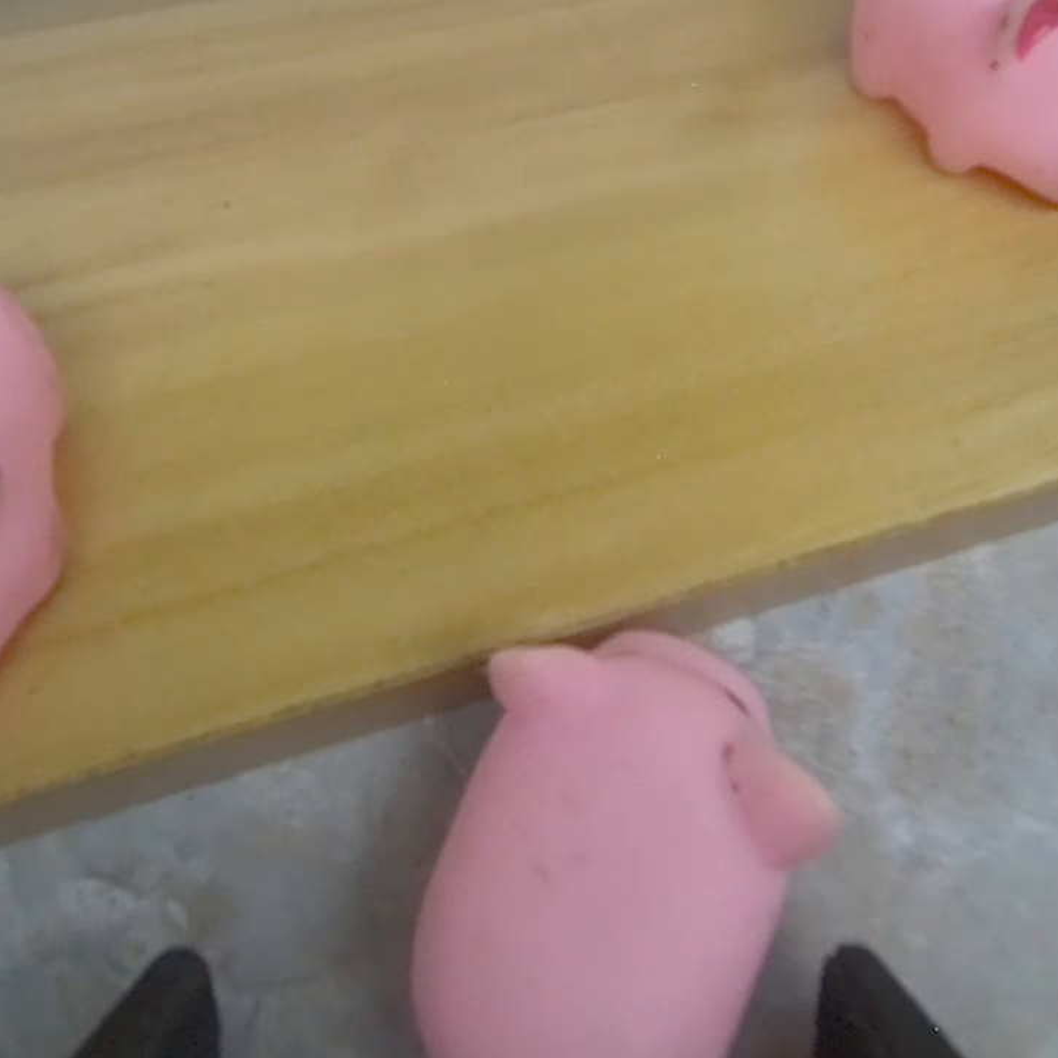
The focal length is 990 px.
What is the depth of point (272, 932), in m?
0.105
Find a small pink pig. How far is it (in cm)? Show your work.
Pixel: (642, 820)
Edges: (433, 877), (760, 968)
Span in the image = √((760 - 433)² + (968 - 877)²) = 339 px
Real span ≈ 2.9 cm
Distance = focal length · real span / span in the image = 990 · 2.9 / 339 = 8.5 cm
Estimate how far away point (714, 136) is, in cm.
15.4
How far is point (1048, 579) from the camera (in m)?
0.127
